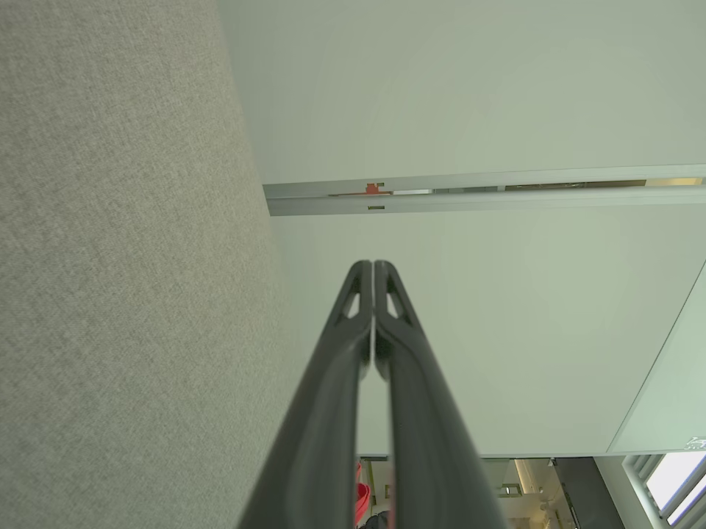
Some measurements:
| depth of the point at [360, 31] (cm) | 57.4 |
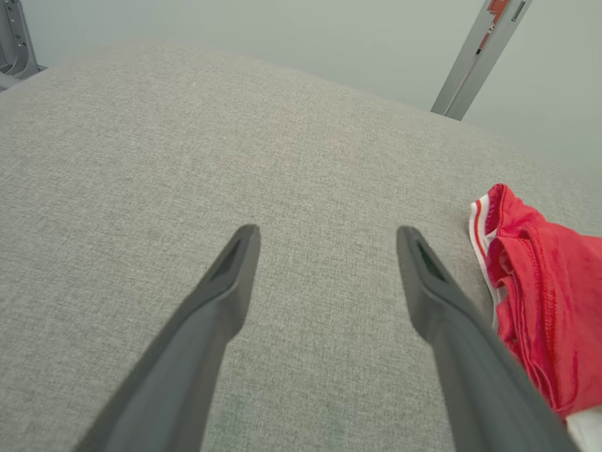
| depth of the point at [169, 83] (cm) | 33.9 |
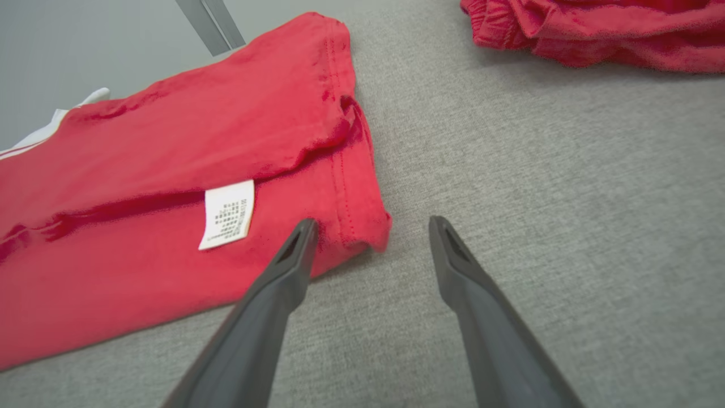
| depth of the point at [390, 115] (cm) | 16.2 |
